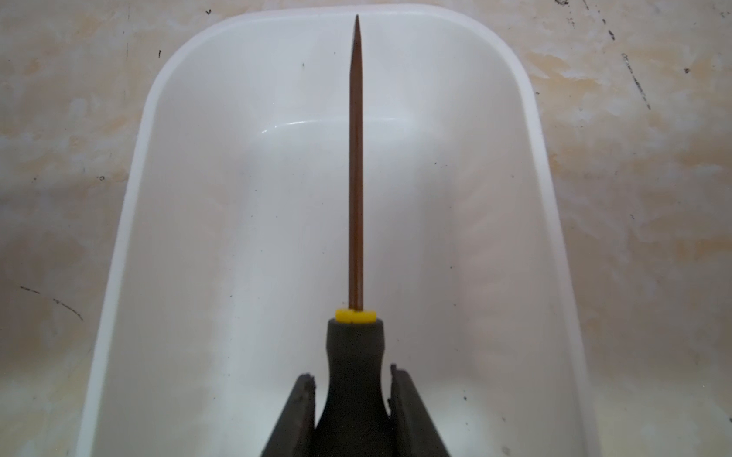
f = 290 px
**Question:** Compute the norm of the vector from the bin at (183, 110) to pixel (648, 57). I need it in cm. Return JSON.
**Answer:** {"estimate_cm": 29.3}

